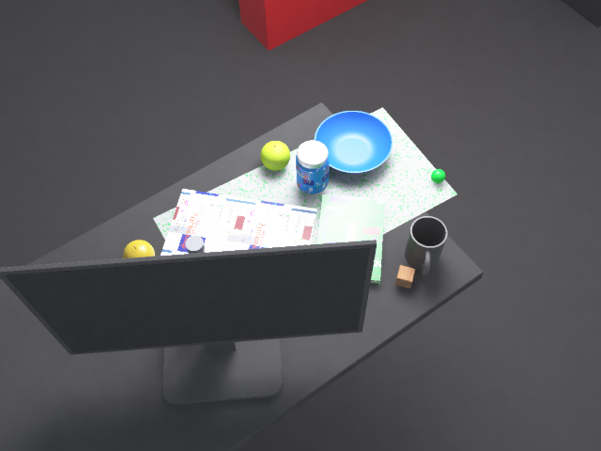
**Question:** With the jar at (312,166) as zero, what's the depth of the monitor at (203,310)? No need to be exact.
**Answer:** -0.3 m.

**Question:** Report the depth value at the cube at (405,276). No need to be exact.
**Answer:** 1.3 m.

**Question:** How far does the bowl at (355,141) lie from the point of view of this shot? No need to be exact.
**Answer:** 1.5 m.

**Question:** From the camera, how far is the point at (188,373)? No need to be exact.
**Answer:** 1.2 m.

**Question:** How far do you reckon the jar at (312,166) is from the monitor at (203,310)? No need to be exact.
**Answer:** 0.4 m.

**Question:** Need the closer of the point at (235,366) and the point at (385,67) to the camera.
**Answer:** The point at (235,366).

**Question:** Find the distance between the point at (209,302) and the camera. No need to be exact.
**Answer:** 1.0 m.

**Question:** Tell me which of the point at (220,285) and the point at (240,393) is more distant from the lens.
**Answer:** The point at (240,393).

